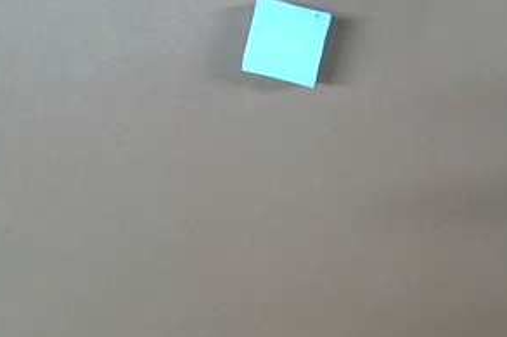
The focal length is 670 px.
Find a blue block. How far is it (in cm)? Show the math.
Location: (284, 50)
Edge pixels: (250, 33), (323, 50)
Size in the image = √((323 − 250)² + (50 − 33)²) = 75 px
Physical size ≈ 5.8 cm
Distance = focal length × physical size ÷ size in the image = 670 × 5.8 ÷ 75 = 51.8 cm
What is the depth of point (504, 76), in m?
0.58
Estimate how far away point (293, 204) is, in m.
0.61
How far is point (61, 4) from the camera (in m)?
0.58
